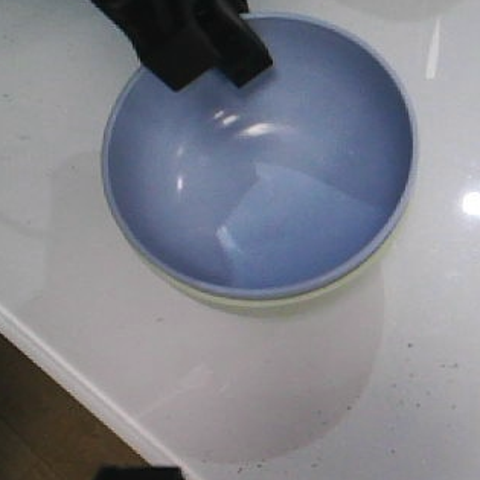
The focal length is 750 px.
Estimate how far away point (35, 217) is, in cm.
39.2
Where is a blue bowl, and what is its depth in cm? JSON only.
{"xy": [259, 191], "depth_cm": 37.6}
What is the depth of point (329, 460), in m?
0.339
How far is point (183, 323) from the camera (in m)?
0.367
